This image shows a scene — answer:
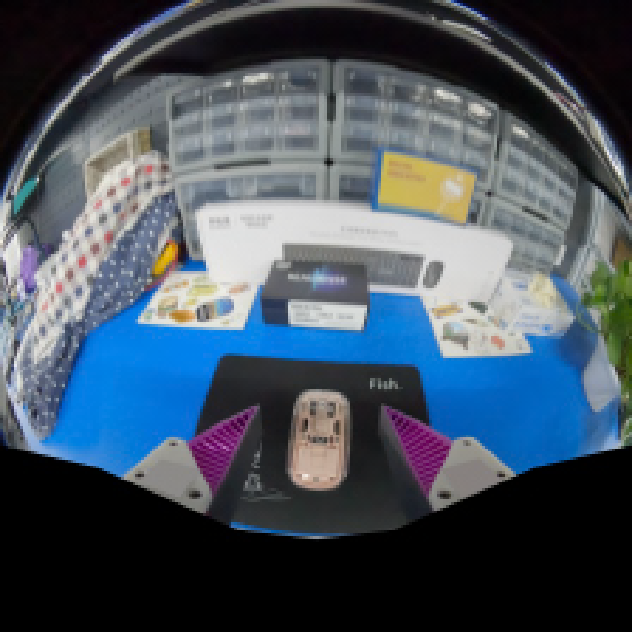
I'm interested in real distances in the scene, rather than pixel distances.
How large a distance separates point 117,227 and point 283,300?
0.37 meters

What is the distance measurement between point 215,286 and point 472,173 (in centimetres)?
46.3

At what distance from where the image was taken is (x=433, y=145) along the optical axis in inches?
11.30

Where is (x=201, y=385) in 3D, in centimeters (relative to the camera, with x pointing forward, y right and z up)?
(27.8, -14.5, -8.8)

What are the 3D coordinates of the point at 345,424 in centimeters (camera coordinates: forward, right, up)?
(22.9, 2.9, -10.9)

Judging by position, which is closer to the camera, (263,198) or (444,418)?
(444,418)

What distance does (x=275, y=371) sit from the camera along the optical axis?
297mm

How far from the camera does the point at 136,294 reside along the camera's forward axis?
1.238ft

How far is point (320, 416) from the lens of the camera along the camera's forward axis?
0.24m

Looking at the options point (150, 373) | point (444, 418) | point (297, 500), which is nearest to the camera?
point (297, 500)

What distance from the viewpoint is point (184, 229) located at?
42.6cm

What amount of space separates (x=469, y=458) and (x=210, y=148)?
1.609 ft

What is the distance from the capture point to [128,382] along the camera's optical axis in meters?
0.27

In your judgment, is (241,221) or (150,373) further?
(241,221)

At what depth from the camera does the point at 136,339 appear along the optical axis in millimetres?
325

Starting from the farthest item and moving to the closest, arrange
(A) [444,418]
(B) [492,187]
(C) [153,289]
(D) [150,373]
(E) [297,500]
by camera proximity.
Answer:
(C) [153,289]
(B) [492,187]
(D) [150,373]
(A) [444,418]
(E) [297,500]

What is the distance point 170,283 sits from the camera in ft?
1.41

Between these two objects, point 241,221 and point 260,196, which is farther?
point 260,196

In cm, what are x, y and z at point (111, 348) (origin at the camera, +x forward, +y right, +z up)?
(30.7, -35.2, -5.7)

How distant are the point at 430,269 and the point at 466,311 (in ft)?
0.36

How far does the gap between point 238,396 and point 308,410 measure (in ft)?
0.28

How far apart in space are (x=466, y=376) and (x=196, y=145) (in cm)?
56.6

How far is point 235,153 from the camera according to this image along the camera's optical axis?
0.33 metres
